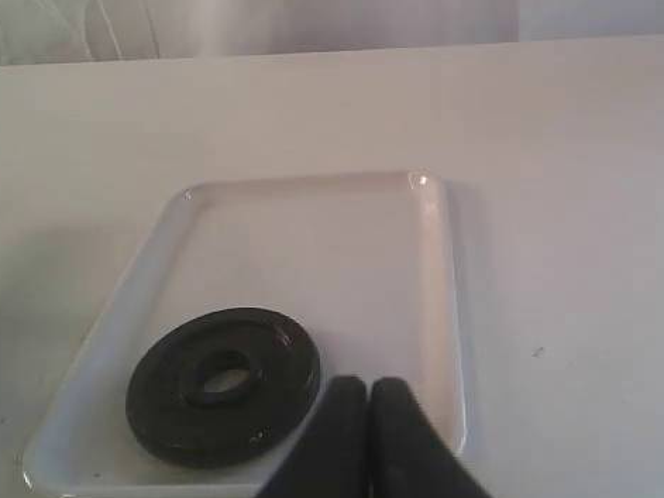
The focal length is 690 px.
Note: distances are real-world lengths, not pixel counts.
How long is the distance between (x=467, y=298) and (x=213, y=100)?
0.333 m

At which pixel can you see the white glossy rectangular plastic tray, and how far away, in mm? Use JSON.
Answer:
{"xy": [436, 296], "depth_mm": 374}

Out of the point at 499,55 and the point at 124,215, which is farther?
the point at 499,55

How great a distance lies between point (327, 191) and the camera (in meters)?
0.470

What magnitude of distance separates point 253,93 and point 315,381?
347 millimetres

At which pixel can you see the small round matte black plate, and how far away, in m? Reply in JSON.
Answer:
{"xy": [223, 385], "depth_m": 0.345}

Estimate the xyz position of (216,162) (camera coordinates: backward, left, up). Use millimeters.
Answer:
(-521, 86, 64)

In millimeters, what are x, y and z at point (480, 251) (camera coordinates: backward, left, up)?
(-399, -86, -2)

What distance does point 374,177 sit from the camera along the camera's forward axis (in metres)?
0.467

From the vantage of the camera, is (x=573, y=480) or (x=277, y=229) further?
(x=277, y=229)

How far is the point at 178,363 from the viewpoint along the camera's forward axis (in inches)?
13.65

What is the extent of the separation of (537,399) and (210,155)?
1.038ft

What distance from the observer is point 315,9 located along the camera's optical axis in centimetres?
68.4

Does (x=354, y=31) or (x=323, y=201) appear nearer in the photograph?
(x=323, y=201)

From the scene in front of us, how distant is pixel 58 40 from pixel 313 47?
0.291 m

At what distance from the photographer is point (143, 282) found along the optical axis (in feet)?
1.371

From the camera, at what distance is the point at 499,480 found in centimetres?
28.6

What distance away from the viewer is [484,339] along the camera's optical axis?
34.6 centimetres

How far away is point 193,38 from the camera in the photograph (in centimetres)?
73.0
